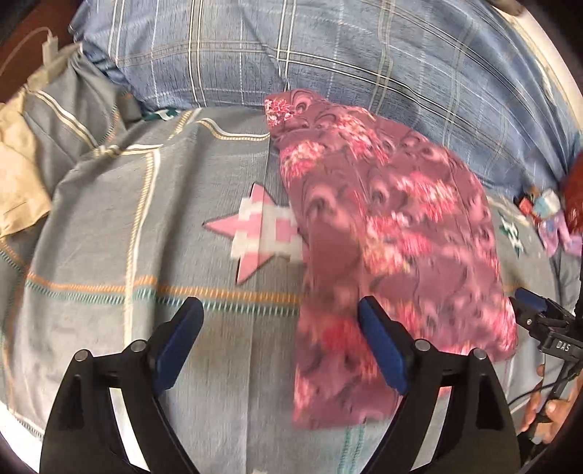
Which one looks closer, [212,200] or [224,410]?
[224,410]

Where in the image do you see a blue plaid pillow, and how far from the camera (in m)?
[364, 55], 0.251 m

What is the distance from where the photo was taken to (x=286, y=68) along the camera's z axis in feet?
0.885

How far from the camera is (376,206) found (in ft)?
0.545

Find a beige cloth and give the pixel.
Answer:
[18,182]

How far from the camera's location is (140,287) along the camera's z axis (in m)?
0.151

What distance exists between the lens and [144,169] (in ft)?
0.677

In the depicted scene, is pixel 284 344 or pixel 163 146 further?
pixel 163 146

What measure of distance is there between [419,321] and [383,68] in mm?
369

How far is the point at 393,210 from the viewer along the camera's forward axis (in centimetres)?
16.6

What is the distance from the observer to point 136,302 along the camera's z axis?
0.480 ft

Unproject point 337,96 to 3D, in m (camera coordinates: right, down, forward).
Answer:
(0.082, -0.230, 0.300)

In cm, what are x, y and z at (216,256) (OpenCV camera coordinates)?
(-5.6, 1.4, 17.6)

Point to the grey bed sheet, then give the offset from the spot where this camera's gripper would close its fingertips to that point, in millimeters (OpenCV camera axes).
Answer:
(109,226), offset (-179, -48, 46)

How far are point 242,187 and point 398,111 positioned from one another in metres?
0.308

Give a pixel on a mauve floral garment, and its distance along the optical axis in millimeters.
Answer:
(394, 233), 155 millimeters

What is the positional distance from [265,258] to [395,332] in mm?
119

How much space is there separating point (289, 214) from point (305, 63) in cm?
25.5

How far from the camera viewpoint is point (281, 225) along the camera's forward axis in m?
0.196

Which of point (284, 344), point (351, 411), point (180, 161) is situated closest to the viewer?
point (351, 411)

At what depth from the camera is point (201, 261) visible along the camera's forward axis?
172 mm
